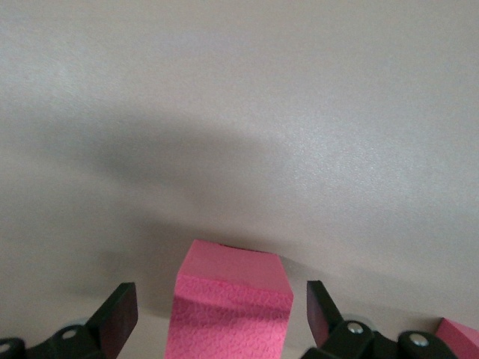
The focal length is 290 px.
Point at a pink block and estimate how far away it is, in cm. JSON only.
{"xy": [233, 302], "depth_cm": 14.3}
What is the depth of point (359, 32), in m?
0.186
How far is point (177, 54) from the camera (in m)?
0.189
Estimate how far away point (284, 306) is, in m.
0.142
